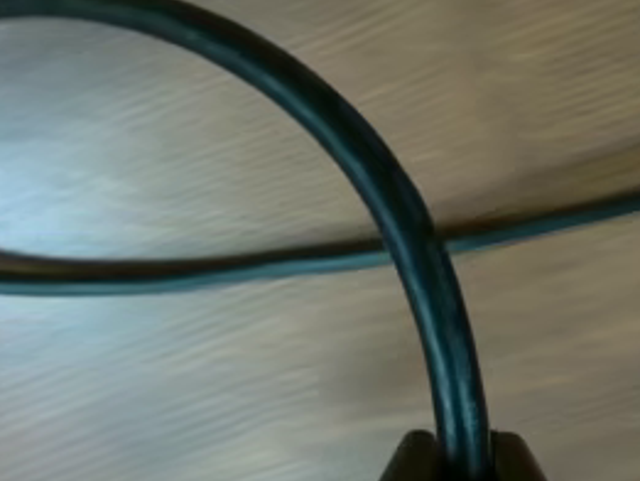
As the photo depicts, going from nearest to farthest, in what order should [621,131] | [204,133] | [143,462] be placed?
[621,131] < [204,133] < [143,462]

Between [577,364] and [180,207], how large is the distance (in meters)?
0.098

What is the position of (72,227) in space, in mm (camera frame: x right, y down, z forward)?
(-56, -4, 197)

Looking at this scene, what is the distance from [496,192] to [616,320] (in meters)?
0.041

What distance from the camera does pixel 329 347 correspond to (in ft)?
0.627

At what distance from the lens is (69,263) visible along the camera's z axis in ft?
0.655

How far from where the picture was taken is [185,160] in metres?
0.187

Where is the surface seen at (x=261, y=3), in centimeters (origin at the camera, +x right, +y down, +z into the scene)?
(-1.2, -5.2, 17.5)

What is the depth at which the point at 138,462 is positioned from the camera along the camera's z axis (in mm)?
209

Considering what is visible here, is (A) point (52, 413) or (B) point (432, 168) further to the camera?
(A) point (52, 413)

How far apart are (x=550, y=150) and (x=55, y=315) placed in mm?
122

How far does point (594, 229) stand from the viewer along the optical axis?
0.171 meters

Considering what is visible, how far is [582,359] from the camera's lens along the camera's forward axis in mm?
179

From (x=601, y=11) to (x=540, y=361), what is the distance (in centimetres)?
8.1

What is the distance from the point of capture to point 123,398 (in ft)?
0.674

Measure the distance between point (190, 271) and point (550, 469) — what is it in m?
0.097

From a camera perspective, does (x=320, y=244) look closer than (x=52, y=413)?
Yes

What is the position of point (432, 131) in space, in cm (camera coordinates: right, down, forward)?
(2.5, -2.4, 17.4)

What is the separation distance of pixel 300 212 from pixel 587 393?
0.079 metres

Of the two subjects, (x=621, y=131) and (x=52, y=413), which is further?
(x=52, y=413)

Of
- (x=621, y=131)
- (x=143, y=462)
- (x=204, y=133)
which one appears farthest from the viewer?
(x=143, y=462)

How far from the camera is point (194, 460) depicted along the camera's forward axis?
0.206m

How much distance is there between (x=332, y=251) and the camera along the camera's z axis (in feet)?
0.608
